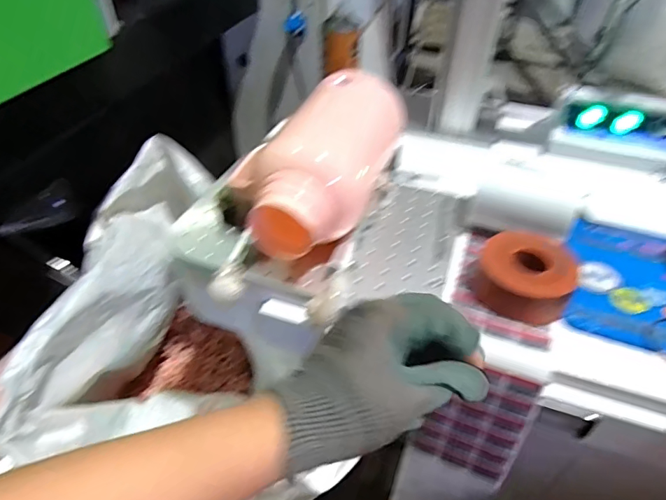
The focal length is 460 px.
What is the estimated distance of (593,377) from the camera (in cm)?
42.3

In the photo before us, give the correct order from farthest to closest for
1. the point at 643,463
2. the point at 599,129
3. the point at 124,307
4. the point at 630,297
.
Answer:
the point at 124,307 → the point at 599,129 → the point at 643,463 → the point at 630,297

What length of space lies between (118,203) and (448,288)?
2.226ft

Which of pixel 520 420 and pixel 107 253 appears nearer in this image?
pixel 520 420

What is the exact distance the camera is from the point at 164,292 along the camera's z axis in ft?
2.838

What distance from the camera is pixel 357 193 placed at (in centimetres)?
49.2

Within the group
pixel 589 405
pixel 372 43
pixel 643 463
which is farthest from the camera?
pixel 372 43

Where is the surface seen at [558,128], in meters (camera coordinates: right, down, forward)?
(0.347, -0.187, 0.701)

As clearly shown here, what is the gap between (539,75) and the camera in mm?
1874

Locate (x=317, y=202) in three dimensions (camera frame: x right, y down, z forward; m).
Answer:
(-0.015, -0.047, 0.456)

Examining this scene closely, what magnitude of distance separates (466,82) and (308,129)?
329 millimetres

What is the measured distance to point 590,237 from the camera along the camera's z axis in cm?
56.7

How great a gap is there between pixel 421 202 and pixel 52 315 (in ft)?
1.739

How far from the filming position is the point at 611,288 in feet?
1.657

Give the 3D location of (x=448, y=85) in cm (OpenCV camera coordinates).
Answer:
(17.7, -25.4, 70.2)

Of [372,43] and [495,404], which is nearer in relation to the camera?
[495,404]

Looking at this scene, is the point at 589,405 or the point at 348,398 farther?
the point at 589,405

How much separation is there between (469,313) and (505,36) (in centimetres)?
175.8

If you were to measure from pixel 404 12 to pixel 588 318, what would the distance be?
1930mm

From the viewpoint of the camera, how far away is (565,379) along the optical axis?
42.9 centimetres

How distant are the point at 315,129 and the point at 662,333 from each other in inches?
16.28

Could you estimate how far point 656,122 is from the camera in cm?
67.4

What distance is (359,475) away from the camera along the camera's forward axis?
81.3cm
